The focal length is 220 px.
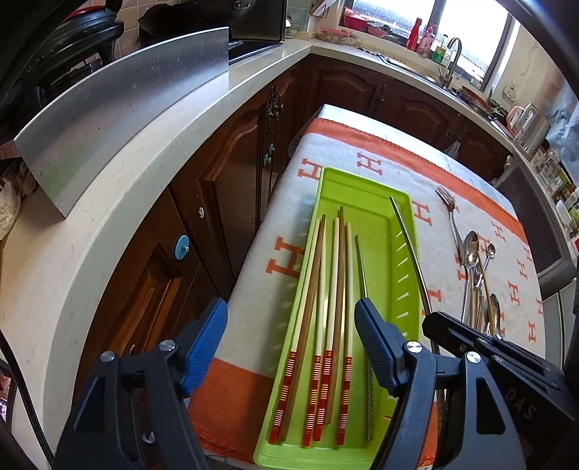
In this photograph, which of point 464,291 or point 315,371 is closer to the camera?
point 315,371

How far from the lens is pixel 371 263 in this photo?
0.24 meters

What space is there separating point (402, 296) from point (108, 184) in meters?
0.30

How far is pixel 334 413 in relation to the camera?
0.16 meters

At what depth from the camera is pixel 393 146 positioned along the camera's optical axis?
39.3cm

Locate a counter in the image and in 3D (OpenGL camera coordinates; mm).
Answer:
(109, 203), at (-138, 33, -128)

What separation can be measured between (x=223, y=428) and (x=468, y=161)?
129.0 centimetres

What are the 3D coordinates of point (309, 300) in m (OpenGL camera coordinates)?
(0.020, -0.052, -0.207)

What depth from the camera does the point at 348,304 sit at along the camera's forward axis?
0.692 ft

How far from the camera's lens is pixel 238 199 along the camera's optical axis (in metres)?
0.51

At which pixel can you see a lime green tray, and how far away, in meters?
[366,188], 0.258 meters

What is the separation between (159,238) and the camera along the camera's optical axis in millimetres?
236

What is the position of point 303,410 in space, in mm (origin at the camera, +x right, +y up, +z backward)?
(13, -146, -156)

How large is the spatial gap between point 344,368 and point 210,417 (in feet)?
0.43

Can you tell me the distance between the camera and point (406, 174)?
349mm

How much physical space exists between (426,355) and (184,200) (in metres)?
0.30

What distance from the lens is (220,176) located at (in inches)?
14.65

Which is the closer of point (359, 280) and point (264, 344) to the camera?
point (264, 344)

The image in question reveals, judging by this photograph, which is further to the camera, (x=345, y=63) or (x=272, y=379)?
(x=345, y=63)
